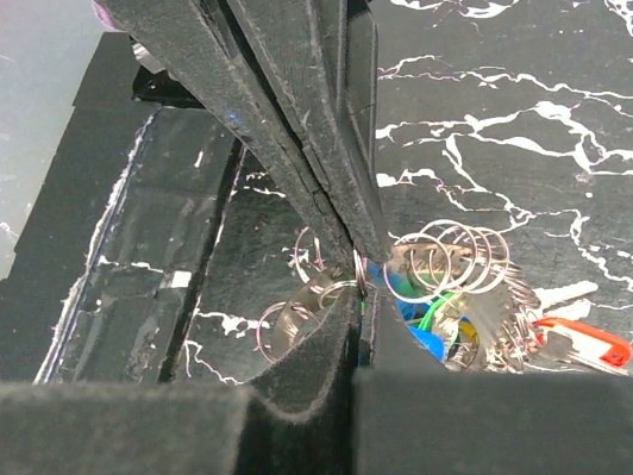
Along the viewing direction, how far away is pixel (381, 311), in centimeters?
Approximately 11.8 centimeters.

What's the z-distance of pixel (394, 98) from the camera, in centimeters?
Approximately 32.1 centimeters.

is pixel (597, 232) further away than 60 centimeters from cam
No.

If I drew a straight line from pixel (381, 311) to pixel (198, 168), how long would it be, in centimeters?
Approximately 24.5 centimeters.

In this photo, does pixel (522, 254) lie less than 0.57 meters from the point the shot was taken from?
Yes.

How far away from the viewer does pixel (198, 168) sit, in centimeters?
Approximately 33.8 centimeters.

